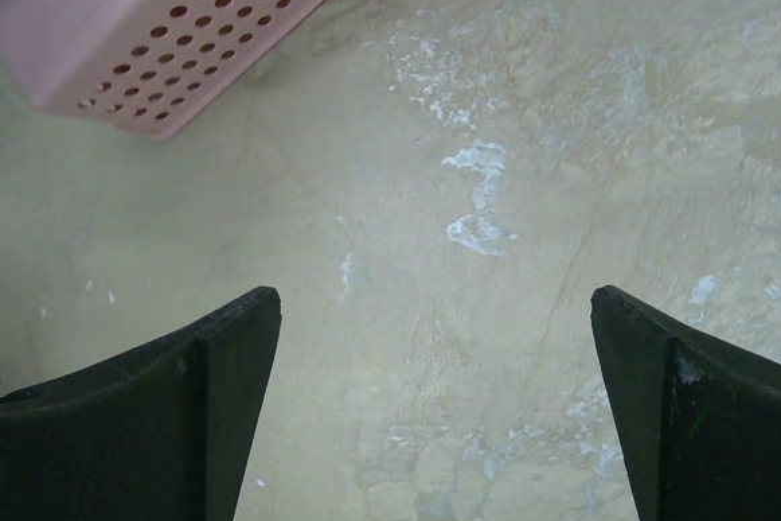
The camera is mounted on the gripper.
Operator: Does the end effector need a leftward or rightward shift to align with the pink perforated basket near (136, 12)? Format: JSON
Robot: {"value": "left"}
